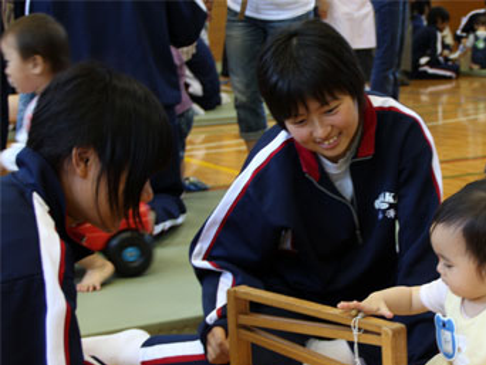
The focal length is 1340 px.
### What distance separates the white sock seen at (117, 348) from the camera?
3.21 metres, roughly.

